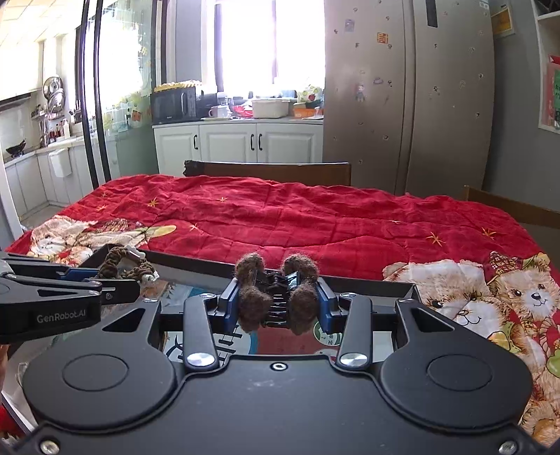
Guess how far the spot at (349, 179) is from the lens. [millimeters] Roughly 610 mm from the viewpoint.
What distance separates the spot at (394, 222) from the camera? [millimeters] Looks like 376 mm.
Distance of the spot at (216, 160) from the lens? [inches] 72.7 in or so.
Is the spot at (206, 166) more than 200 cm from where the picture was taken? no
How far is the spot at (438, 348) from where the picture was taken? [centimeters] Its depth is about 5.3 cm.
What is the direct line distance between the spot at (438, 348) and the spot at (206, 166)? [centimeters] Around 72.2 cm, point to point.
